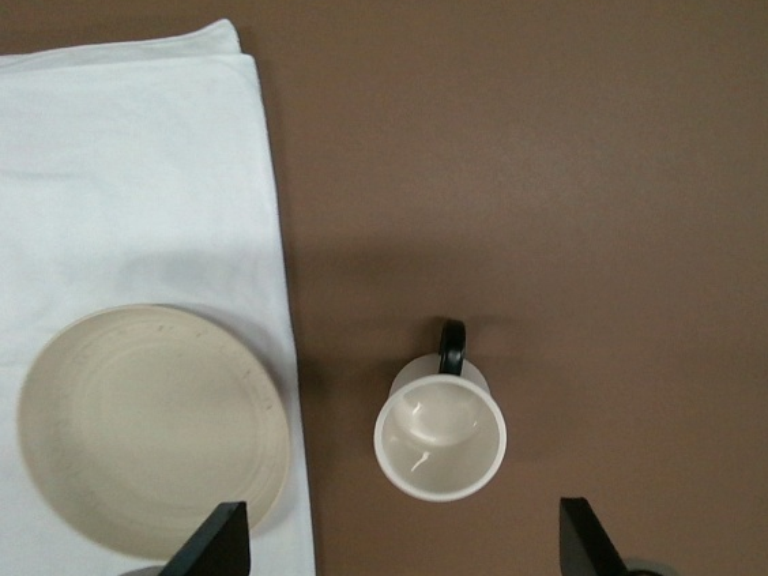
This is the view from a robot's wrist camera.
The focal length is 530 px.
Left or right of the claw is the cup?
Right.
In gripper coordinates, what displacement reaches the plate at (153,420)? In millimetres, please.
238 millimeters left, then 65 millimeters down, then 293 millimeters forward.
